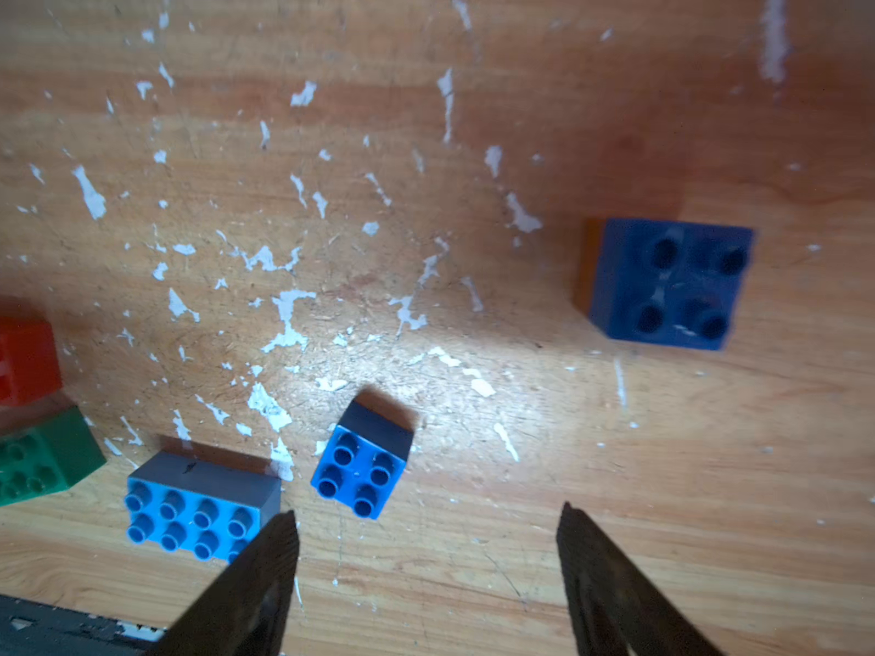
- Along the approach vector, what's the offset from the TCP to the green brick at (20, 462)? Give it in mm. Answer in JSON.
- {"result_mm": 60}
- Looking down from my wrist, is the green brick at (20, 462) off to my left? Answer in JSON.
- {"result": true}
